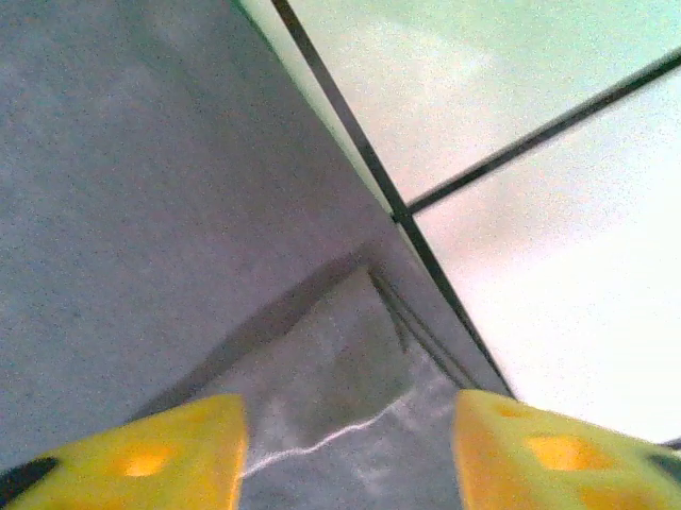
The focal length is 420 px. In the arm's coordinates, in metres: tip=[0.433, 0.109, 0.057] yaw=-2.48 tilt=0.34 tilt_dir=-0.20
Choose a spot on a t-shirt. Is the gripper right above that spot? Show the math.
T-shirt: pixel (338, 367)
Going straight down, the gripper lands at: (378, 338)
Error right in the picture ≈ -0.014 m
Error up in the picture ≈ -0.012 m
Picture right, in the arm's axes = (cos(yaw), sin(yaw)) = (cos(-2.48), sin(-2.48)) = (-0.789, -0.614)
Picture up, in the arm's axes = (-sin(yaw), cos(yaw)) = (0.614, -0.789)
Move = error right × picture right + error up × picture up = -0.014 × (-0.789, -0.614) + (-0.012) × (0.614, -0.789) = (0.004, 0.018) m
Goal = tip + move = (0.433, 0.109) + (0.004, 0.018) = (0.437, 0.127) m
Distance to move = √(0.004² + 0.018²) = 0.018 m
Lined up (within 0.02 m)? 0.018 < 0.02, so yes
